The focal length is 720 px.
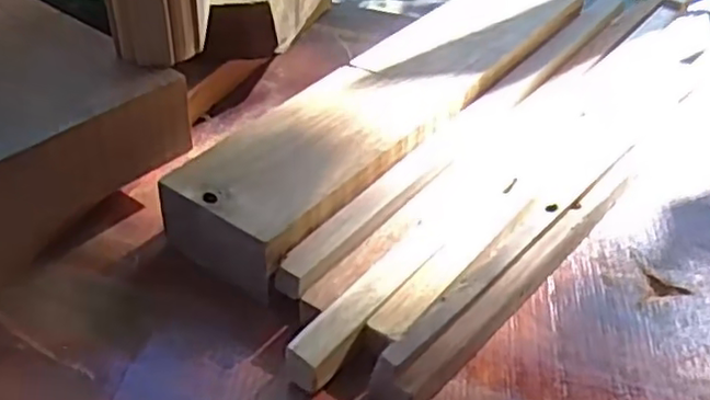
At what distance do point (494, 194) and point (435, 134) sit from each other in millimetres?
42

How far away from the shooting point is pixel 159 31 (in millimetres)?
290

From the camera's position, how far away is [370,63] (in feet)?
1.17

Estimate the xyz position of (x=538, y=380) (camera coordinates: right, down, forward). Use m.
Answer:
(0.065, 0.064, 0.254)

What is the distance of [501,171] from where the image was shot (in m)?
0.32

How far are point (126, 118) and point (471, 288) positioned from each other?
0.487 feet

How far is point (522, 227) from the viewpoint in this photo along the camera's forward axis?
0.921 ft

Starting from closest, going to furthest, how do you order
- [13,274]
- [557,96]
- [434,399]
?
[434,399], [13,274], [557,96]

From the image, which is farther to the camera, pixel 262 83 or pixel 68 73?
pixel 262 83

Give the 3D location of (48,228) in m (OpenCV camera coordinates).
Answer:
(-0.119, 0.011, 0.279)

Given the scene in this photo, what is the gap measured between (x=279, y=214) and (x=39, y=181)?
0.292ft

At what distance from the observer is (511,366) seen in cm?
25.8

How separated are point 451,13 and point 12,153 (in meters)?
0.25

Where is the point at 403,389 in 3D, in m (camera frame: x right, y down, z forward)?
(0.016, 0.061, 0.230)

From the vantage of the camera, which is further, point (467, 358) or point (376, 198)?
point (376, 198)

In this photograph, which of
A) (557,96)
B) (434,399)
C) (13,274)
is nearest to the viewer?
(434,399)

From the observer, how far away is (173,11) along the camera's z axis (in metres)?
0.29

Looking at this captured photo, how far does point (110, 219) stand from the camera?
0.31 meters

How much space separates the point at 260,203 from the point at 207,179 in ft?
0.08

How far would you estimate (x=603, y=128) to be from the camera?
1.161 ft

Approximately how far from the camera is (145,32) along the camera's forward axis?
0.29m

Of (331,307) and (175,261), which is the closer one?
(331,307)

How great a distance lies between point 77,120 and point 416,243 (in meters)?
0.14
